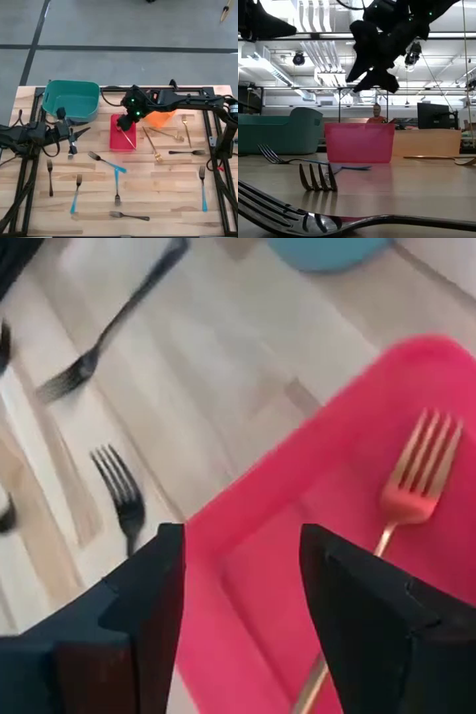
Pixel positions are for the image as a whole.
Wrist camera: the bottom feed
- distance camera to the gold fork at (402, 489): 22.4 cm
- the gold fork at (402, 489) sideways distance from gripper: right 8.8 cm
